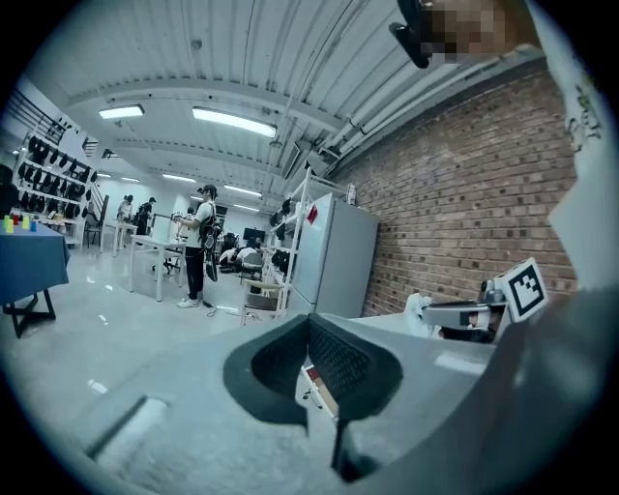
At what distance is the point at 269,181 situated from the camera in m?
3.688

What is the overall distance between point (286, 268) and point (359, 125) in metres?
1.854

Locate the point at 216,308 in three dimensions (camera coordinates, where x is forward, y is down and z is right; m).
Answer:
(1.757, 0.907, -1.295)

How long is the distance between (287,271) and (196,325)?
1230 mm

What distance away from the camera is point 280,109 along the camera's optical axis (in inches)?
56.29

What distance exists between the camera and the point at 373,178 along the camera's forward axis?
4.894 feet

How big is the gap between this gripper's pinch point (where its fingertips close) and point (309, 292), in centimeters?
103.5

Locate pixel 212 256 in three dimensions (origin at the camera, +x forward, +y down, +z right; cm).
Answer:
(171.2, 16.0, -125.9)

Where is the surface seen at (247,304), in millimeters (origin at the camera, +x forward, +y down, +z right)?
(1347, 601, -617)

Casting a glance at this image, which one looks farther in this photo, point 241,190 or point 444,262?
point 241,190

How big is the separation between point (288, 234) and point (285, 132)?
1734mm

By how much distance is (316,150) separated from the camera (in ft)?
6.888

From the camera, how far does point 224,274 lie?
349.9 cm

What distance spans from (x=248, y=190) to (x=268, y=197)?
620mm

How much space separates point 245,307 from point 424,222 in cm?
170.0

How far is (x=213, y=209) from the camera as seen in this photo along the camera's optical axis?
1.663 m

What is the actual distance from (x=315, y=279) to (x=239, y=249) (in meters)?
3.794

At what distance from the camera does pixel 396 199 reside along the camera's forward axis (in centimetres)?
118.0

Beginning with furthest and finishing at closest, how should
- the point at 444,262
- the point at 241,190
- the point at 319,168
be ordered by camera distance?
1. the point at 241,190
2. the point at 319,168
3. the point at 444,262

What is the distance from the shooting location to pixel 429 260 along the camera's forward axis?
2.710ft

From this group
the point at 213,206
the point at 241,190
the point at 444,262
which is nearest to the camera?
the point at 444,262

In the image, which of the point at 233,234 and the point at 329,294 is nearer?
the point at 329,294

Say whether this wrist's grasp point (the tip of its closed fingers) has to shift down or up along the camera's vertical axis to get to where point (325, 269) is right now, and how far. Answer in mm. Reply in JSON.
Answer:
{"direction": "down", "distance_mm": 131}

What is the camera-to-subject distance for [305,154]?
2199 millimetres

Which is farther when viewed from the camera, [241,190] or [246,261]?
[241,190]

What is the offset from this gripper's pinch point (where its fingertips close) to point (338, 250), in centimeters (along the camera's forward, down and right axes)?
(99.9, -0.4, 22.6)

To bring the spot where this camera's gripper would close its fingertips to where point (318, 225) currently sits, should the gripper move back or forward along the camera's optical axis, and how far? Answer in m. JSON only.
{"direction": "forward", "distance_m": 1.043}
